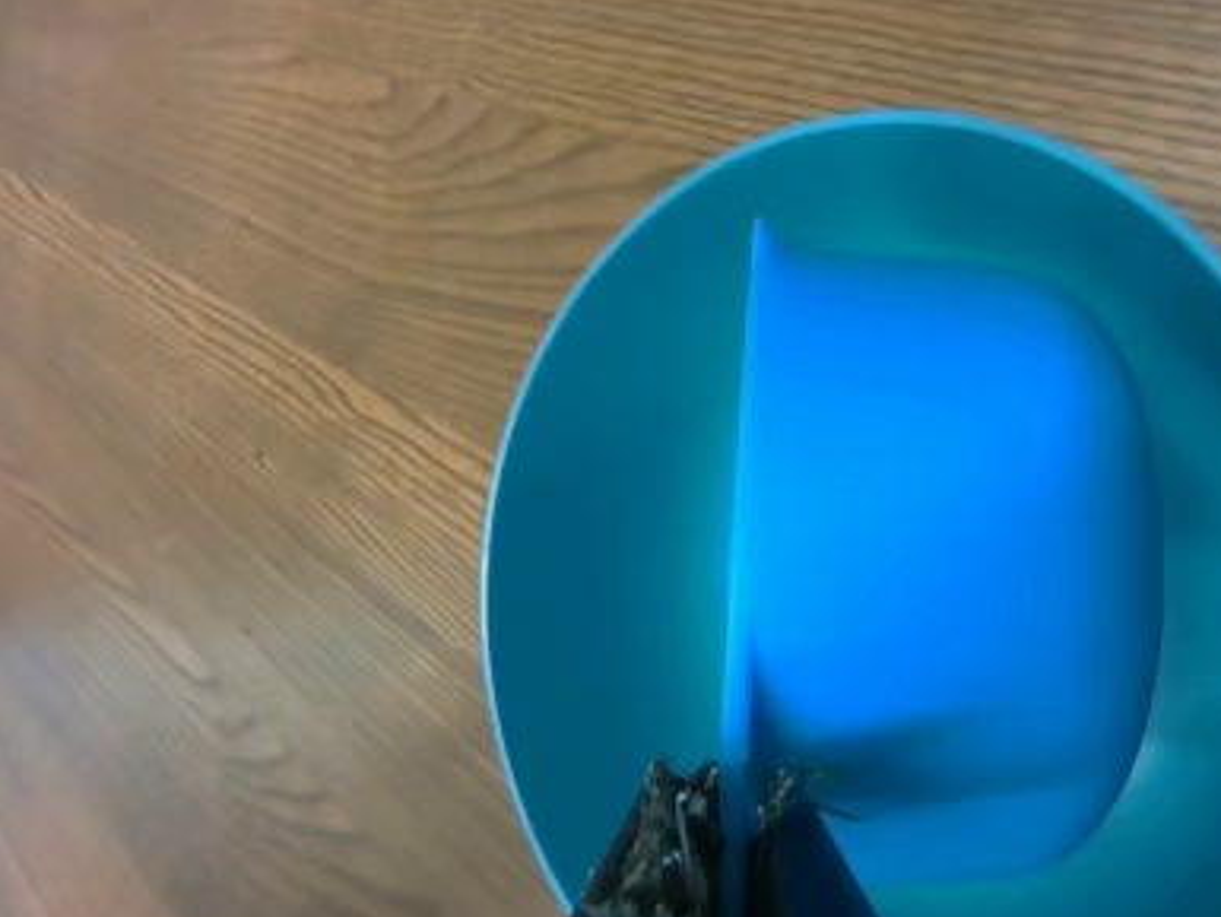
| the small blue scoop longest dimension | 2.7 in |
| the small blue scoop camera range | 4.1 in |
